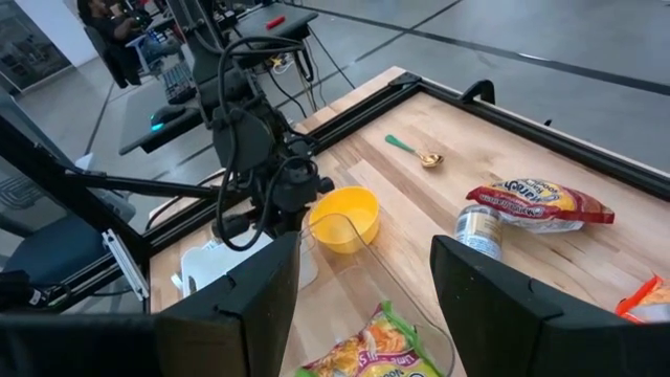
[request] Is the noodle packet located at (545, 207) within a radius of 53 cm around the gripper fingertips? Answer yes or no.
[reply] yes
[request] distance gripper fingertips→the can located at (479, 221)? Use cm. A rough figure will do.
[reply] 38 cm
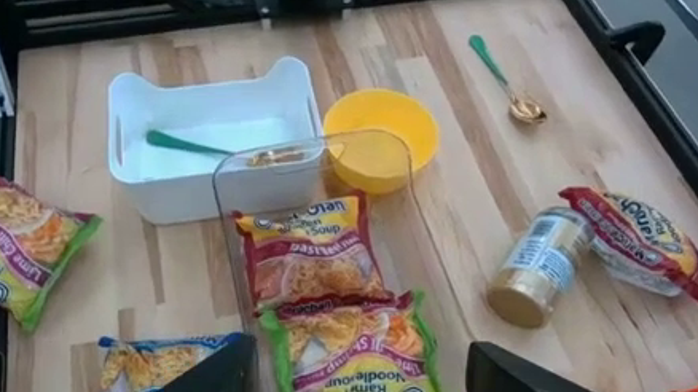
[request] Is the packet located at (3, 244) within a radius of 70 cm around the gripper fingertips? Answer yes or no.
[reply] yes
